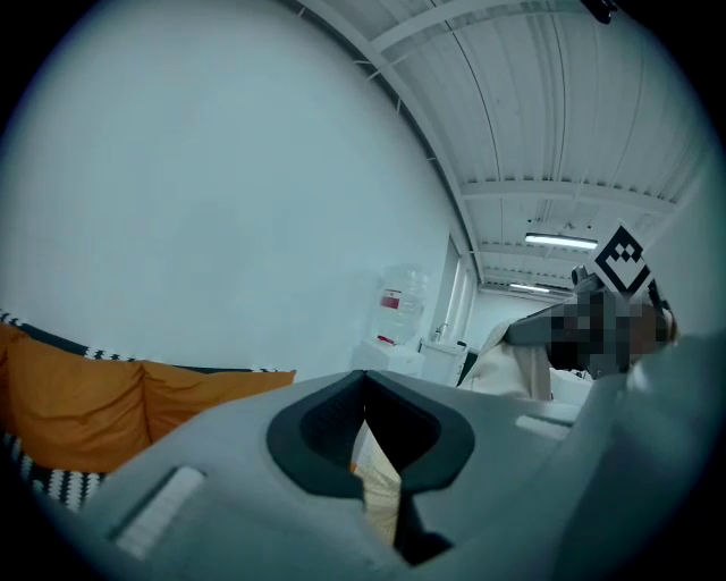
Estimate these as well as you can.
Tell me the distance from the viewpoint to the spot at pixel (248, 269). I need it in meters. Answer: 0.589
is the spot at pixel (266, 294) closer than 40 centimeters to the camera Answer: no
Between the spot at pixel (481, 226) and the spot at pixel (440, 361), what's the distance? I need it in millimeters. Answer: 2549
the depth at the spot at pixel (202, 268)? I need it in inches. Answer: 18.4
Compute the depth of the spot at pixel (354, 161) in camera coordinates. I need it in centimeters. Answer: 87.5
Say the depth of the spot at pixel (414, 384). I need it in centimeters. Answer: 8.7
